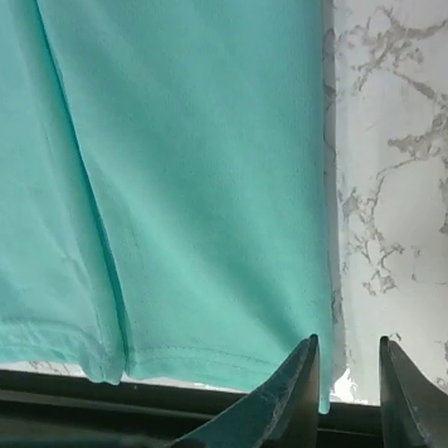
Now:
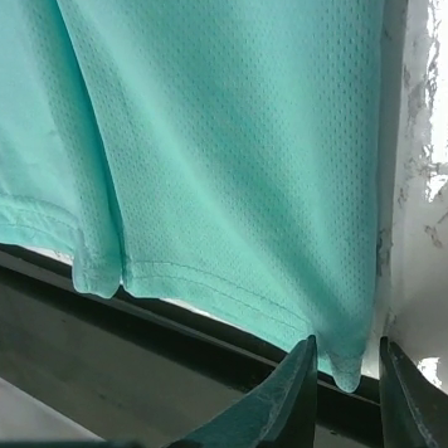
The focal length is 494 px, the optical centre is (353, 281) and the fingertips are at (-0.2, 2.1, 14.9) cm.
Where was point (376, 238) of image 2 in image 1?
[331, 296]
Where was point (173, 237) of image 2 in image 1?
[169, 325]
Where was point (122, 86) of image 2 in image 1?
[131, 217]
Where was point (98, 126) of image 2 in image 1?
[111, 250]
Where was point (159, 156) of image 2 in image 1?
[157, 266]
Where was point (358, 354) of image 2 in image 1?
[327, 382]
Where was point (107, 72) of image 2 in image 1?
[119, 208]
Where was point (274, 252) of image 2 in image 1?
[256, 318]
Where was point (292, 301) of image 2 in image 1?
[274, 355]
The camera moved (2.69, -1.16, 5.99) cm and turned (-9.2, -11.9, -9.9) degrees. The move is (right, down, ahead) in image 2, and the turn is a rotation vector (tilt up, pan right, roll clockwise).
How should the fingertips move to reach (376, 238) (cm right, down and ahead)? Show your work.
Same point in image 1: (331, 296)
Lens distortion: small
Without the rotation = (331, 296) rotated by (9.2, 11.9, 9.9) degrees = (439, 221)
Shift in x = 439 - 376 = 63 px
Pixels from centre = 439 - 353 = 86 px
Depth = (focal length * move right - pixels from centre * move ahead) / shift = (494 * 2.69 - 86 * 5.99) / 63 = (1328.86 - 515.14) / 63 = 813.72 / 63 = 12.9 cm
Right of the camera = (x - centre x) * depth / focal length = (376 - 353) * 12.9 / 494 = 0.6 cm
Down from the camera = (y - centre y) * depth / focal length = (238 - 281) * 12.9 / 494 = -1.1 cm
From the fingertips = (right, down, depth) - fingertips = (0.6, -1.1, 12.9) - (-0.2, 2.1, 14.9) = (0.8, -3.2, -2.0) cm
Between the fingers? no
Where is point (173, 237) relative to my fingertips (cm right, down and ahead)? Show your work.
Same point in image 1: (169, 325)
Lens distortion: small
Without the rotation = (169, 325) rotated by (9.2, 11.9, 9.9) degrees = (280, 223)
Shift in x = 280 - 173 = 107 px
Pixels from centre = 280 - 353 = -73 px
Depth = (focal length * move right - pixels from centre * move ahead) / shift = (494 * 2.69 - (-73) * 5.99) / 107 = (1328.86 - (-437.27)) / 107 = 1766.13 / 107 = 16.5 cm
Right of the camera = (x - centre x) * depth / focal length = (173 - 353) * 16.5 / 494 = -6.0 cm
Down from the camera = (y - centre y) * depth / focal length = (237 - 281) * 16.5 / 494 = -1.5 cm
From the fingertips = (right, down, depth) - fingertips = (-6.0, -1.5, 16.5) - (-0.2, 2.1, 14.9) = (-5.8, -3.6, 1.6) cm
Between the fingers? no
